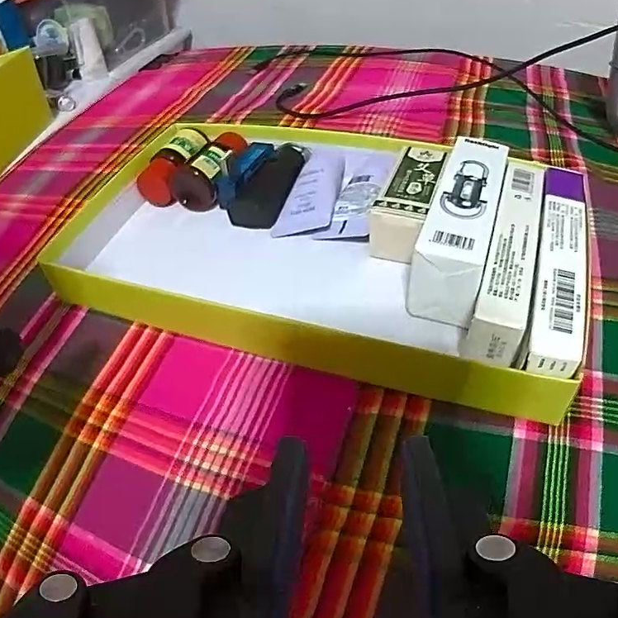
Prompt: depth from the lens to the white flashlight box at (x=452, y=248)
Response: 8.2 inches or so.

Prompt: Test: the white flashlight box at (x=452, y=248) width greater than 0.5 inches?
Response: yes

